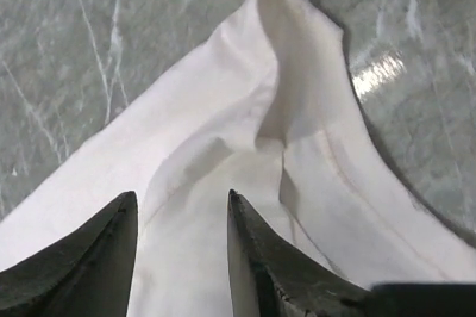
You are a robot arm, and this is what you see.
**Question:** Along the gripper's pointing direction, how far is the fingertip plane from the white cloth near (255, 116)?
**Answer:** 0.087 m

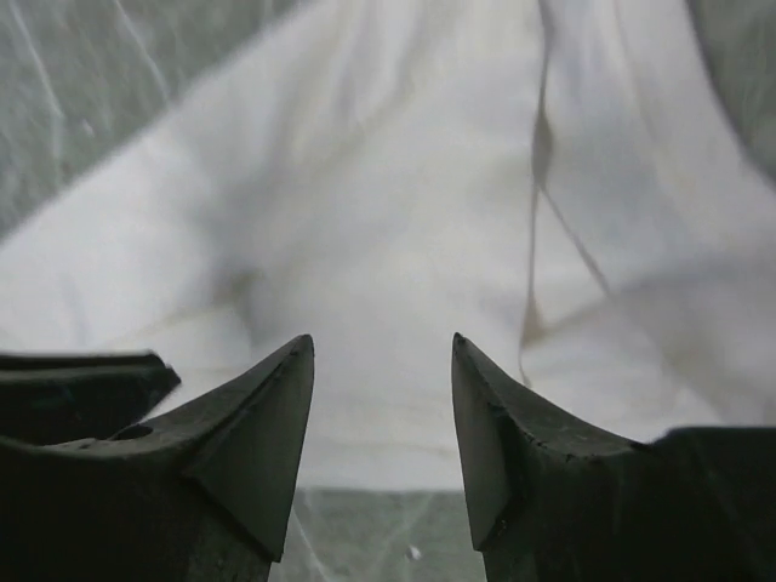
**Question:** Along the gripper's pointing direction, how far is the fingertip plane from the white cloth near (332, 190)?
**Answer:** 0.128 m

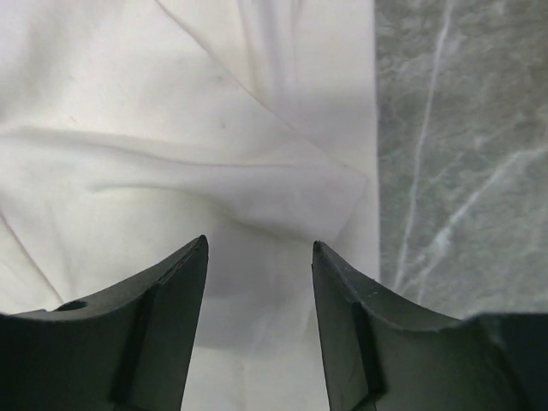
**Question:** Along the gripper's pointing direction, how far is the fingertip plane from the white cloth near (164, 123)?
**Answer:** 0.051 m

